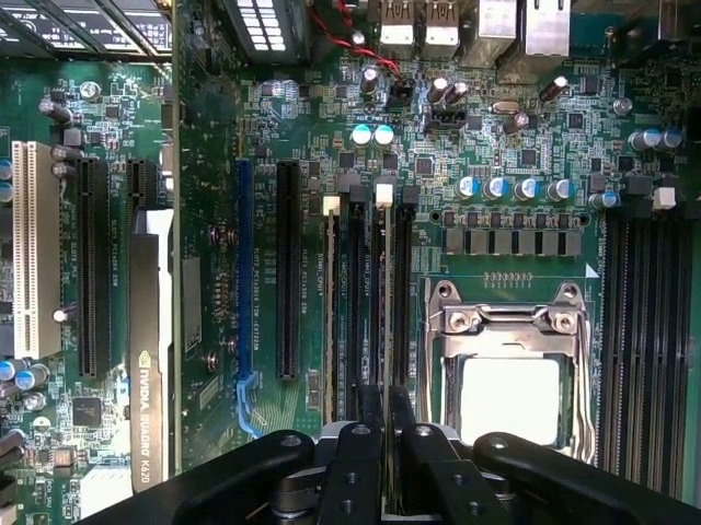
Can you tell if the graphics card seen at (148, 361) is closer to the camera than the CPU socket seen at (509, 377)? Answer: yes
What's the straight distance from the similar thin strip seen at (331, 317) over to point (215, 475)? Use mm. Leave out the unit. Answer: 92
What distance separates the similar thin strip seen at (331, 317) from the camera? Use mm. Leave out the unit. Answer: 175
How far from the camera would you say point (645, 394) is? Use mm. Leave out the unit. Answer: 192
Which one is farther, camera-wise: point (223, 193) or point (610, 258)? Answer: point (610, 258)
